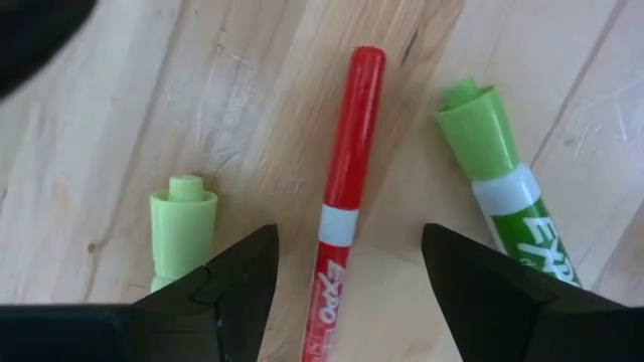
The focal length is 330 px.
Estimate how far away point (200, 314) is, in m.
0.053
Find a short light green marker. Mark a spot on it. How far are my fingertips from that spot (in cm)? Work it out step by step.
Where the fingertips would meet: at (354, 241), depth ~ 11.0 cm
Short light green marker: at (182, 226), depth ~ 9.1 cm
Forward = object depth - fingertip depth = 9.1 - 11.0 = -1.9 cm
Right of the fingertips ~ -5.0 cm
Down from the fingertips ~ -0.7 cm
Straight-line distance = sqrt(forward**2 + right**2 + down**2) = sqrt((-1.9)**2 + (-5.0)**2 + (-0.7)**2) = 5.4 cm
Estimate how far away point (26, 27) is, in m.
0.093
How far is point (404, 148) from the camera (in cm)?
10.4
